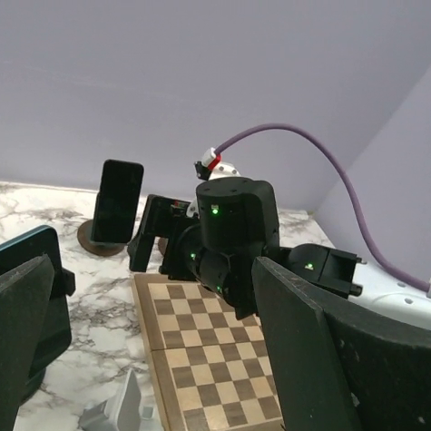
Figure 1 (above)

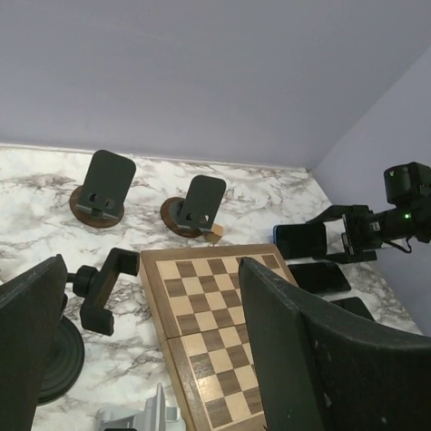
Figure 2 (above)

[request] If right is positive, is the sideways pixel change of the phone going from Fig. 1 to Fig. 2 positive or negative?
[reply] positive
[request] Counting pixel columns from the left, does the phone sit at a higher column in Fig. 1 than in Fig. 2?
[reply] no
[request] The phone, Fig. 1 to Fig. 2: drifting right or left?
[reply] right
